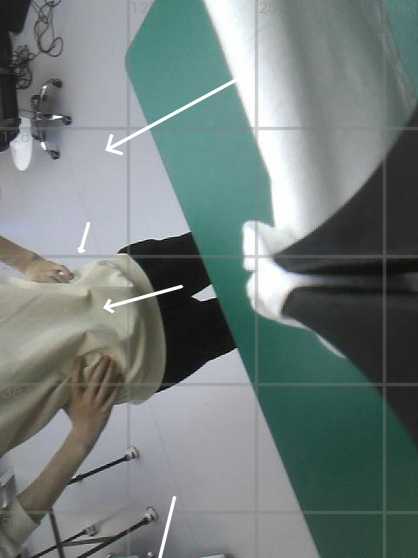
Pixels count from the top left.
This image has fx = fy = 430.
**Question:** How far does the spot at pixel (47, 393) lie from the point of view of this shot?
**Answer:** 73.4cm

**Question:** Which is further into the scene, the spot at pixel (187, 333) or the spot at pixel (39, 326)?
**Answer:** the spot at pixel (187, 333)

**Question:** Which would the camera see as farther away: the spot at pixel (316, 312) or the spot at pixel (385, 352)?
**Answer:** the spot at pixel (316, 312)

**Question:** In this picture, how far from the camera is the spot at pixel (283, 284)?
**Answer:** 10.6cm

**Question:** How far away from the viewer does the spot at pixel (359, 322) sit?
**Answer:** 7.4cm

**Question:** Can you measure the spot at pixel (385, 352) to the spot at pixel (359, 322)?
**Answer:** 0.9cm

